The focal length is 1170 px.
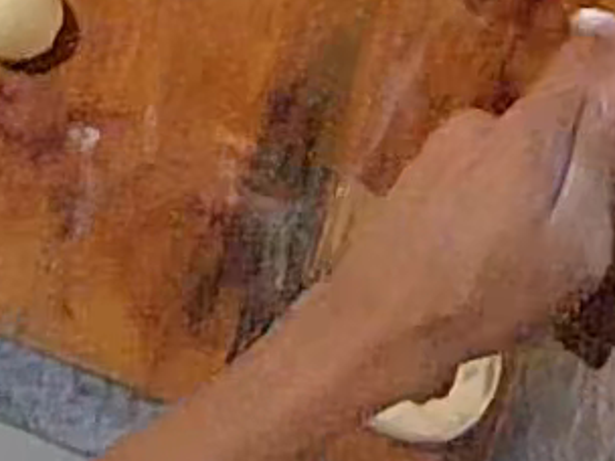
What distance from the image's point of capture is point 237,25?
22.49 inches

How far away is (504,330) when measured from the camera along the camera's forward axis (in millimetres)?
398

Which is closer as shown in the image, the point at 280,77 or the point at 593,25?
the point at 593,25

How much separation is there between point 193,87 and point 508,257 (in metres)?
0.224

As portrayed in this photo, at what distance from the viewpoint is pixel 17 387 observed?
562 mm

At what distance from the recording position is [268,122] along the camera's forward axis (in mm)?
573

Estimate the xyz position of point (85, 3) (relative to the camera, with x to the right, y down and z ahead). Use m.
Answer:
(-0.110, -0.113, 0.564)

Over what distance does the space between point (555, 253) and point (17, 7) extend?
0.980ft

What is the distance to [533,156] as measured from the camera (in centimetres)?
40.0

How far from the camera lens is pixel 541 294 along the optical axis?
0.397 metres

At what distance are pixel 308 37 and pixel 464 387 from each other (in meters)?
0.183

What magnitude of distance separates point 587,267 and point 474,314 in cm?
4.0

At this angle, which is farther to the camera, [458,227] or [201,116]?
[201,116]

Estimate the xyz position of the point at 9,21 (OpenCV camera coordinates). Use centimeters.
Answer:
(-14.6, -10.3, 55.7)

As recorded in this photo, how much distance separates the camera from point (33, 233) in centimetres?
56.5

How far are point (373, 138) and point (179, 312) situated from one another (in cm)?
12.7

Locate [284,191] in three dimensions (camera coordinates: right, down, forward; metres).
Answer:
(-0.012, -0.020, 0.572)

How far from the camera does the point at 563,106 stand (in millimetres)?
399

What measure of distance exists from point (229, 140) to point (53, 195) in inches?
3.57

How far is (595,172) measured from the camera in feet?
1.298
